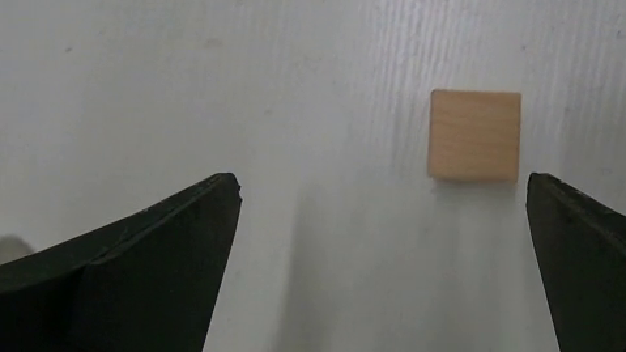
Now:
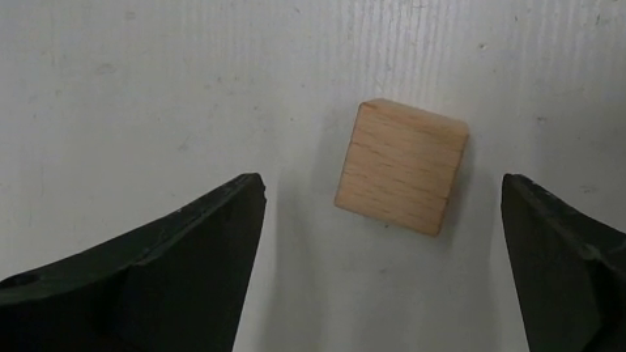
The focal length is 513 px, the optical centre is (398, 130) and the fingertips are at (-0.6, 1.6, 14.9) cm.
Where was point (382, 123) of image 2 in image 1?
[453, 102]
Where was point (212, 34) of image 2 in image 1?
[305, 21]
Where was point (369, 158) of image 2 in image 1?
[446, 131]
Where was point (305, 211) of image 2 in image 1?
[375, 179]
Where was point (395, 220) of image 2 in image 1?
[471, 174]
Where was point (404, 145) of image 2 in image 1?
[473, 115]
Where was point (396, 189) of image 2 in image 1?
[470, 149]
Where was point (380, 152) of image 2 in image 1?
[455, 124]
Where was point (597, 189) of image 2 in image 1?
[612, 171]
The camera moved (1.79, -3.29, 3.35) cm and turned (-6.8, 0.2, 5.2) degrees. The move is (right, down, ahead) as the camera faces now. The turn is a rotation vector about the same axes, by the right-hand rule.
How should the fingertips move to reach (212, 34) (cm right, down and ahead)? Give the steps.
Same point in image 1: (305, 21)
Lens distortion: small
Without the rotation = (305, 21) rotated by (6.8, -0.2, -5.2) degrees = (287, -35)
Disparity in x = 287 - 212 = 75 px
Pixels from centre = 287 - 398 = -111 px
Depth = (focal length * move right - pixels from centre * move ahead) / disparity = (513 * 1.79 - (-111) * 3.35) / 75 = (918.27 - (-371.85)) / 75 = 1290.12 / 75 = 17.2 cm
Right of the camera = (x - centre x) * depth / focal length = (212 - 398) * 17.2 / 513 = -6.2 cm
Down from the camera = (y - centre y) * depth / focal length = (34 - 130) * 17.2 / 513 = -3.2 cm
From the fingertips = (right, down, depth) - fingertips = (-6.2, -3.2, 17.2) - (-0.6, 1.6, 14.9) = (-5.6, -4.8, 2.3) cm
Between the fingers? no
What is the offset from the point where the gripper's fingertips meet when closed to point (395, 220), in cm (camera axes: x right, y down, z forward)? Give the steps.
Same point in image 1: (471, 174)
Lens distortion: small
Without the rotation = (471, 174) rotated by (6.8, -0.2, -5.2) degrees = (470, 106)
Disparity in y = 106 - 220 = -114 px
Pixels from centre = 106 - 130 = -24 px
Depth = (focal length * move down - pixels from centre * move ahead) / disparity = (513 * (-3.29) - (-24) * 3.35) / (-114) = (-1687.77 - (-80.4)) / (-114) = -1607.37 / (-114) = 14.1 cm
Right of the camera = (x - centre x) * depth / focal length = (395 - 398) * 14.1 / 513 = -0.1 cm
Down from the camera = (y - centre y) * depth / focal length = (220 - 130) * 14.1 / 513 = 2.5 cm
From the fingertips = (right, down, depth) - fingertips = (-0.1, 2.5, 14.1) - (-0.6, 1.6, 14.9) = (0.5, 0.9, -0.8) cm
Between the fingers? yes
